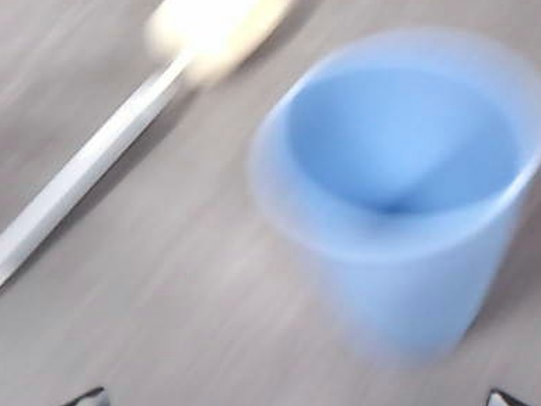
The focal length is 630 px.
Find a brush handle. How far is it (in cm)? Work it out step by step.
Position in the image: (11, 248)
Endpoints: (48, 182), (73, 206)
Span in the image = √((73 − 48)² + (206 − 182)²) = 35 px
Real span ≈ 1.8 cm
Depth = focal length × real span / span in the image = 630 × 1.8 / 35 = 32.4 cm
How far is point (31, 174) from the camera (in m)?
0.358
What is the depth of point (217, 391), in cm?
26.9
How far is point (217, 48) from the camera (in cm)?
36.7
